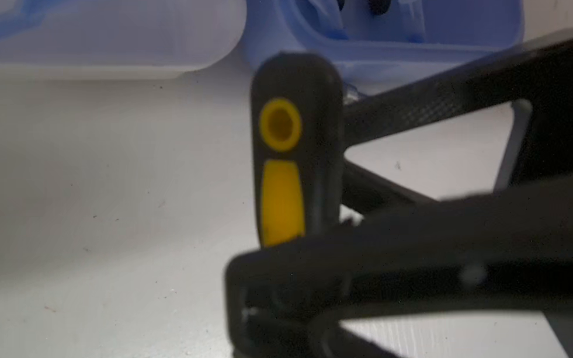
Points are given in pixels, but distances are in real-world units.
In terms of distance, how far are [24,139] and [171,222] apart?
0.238ft

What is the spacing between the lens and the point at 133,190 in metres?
0.199

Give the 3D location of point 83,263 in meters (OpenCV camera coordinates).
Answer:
(-0.096, 0.038, 0.187)

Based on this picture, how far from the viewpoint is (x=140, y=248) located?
0.649 feet

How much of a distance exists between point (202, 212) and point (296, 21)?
10.3cm

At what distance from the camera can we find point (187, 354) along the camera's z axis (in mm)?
202

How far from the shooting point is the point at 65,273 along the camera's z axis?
0.184 m

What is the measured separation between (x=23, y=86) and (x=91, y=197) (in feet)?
0.174

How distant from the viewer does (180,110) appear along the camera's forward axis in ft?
0.694

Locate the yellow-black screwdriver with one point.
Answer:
[284,151]

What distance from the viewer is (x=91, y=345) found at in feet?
0.608

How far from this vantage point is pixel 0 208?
17.7 centimetres

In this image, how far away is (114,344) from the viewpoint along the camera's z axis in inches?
7.45

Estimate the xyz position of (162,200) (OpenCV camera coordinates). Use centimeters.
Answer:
(-6.3, 1.1, 20.4)
